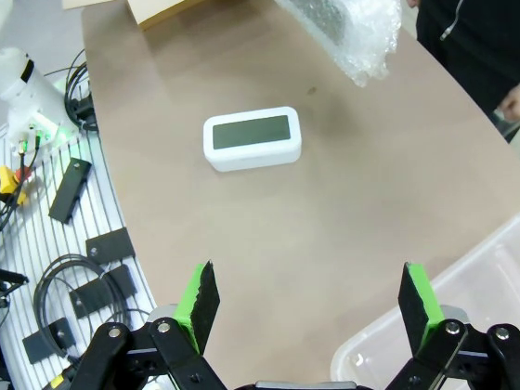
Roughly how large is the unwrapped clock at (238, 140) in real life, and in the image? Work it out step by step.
Real size: about 12.5 cm
Edges: (203, 146), (300, 132)
Size in pixels = sqrt((300 - 203)^2 + (146 - 132)^2) = 98 px
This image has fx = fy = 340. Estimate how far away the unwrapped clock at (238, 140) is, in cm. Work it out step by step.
Depth = focal length * real size / size in pixels = 340 * 12.5 / 98 = 43.4 cm
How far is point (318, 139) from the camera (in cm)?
44.9
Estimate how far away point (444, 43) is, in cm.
56.7
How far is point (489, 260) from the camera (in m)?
0.35
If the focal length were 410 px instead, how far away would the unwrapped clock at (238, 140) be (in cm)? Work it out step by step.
Depth = focal length * real size / size in pixels = 410 * 12.5 / 98 = 52.3 cm
